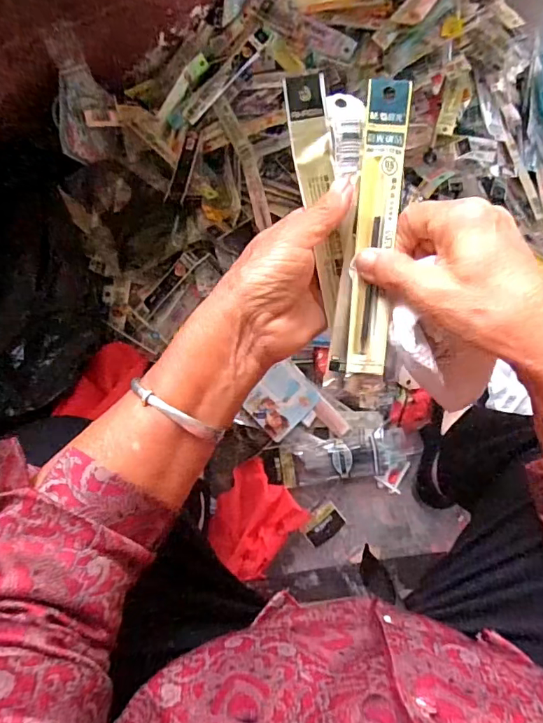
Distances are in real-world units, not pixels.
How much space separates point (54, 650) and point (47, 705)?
0.027 metres

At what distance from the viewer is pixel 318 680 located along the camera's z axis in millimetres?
229

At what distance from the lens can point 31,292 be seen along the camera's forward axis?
534 millimetres

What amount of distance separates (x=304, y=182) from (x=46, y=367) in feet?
1.348

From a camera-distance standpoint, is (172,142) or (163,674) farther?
(172,142)

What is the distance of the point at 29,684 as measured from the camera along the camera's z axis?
189 millimetres

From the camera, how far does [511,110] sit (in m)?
0.715

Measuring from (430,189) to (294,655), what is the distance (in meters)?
0.689

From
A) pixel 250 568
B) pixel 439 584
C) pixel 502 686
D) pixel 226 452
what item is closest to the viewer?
pixel 502 686

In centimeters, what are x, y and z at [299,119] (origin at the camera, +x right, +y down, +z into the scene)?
(1.6, -14.2, 27.6)

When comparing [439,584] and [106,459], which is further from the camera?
[439,584]

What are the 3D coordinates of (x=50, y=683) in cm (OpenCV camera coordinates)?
(-9.3, 13.6, 19.7)

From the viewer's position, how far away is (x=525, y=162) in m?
0.790

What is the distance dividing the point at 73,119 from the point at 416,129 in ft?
1.709

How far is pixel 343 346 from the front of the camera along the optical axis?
0.963ft

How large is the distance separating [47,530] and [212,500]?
1.581 ft

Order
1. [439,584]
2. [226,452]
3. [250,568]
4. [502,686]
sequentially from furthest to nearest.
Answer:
[226,452]
[250,568]
[439,584]
[502,686]

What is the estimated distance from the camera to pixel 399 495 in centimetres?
72.3

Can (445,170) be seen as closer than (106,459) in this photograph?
No

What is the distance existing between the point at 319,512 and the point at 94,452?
529 millimetres

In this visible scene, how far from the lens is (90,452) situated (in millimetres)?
245

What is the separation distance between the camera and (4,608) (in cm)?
21.6

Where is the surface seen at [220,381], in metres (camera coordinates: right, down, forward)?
(-0.028, 0.011, 0.263)
